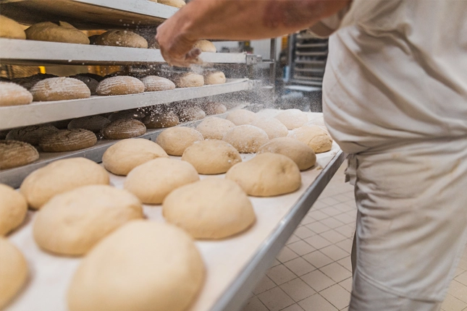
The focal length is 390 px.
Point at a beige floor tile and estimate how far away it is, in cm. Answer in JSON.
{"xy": [297, 289], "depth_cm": 149.6}
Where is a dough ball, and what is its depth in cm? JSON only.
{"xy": [83, 218], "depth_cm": 69.5}
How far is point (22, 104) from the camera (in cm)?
89.3
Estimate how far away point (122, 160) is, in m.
0.99
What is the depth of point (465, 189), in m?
0.87
